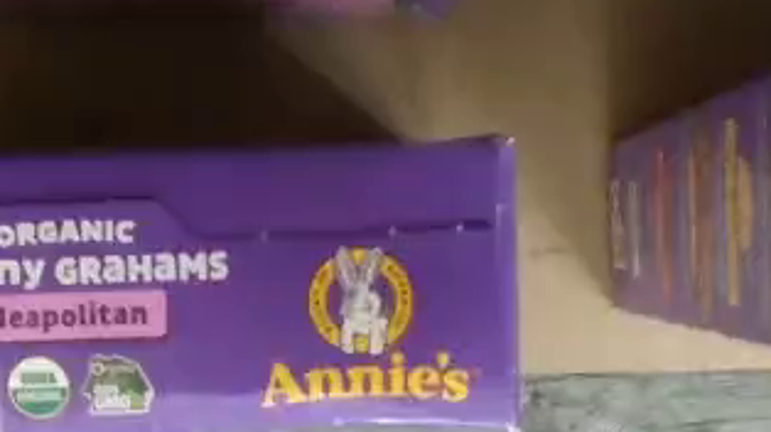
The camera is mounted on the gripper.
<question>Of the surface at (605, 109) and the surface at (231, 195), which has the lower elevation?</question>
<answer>the surface at (605, 109)</answer>
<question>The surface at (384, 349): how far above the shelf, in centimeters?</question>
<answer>roughly 20.2 centimetres</answer>
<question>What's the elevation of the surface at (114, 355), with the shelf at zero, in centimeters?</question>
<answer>roughly 20.3 centimetres</answer>
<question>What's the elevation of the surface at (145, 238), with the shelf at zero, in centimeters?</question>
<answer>roughly 20.3 centimetres</answer>
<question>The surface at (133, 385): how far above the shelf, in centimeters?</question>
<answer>roughly 20.2 centimetres</answer>
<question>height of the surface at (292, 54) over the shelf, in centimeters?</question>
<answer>roughly 0.0 centimetres</answer>
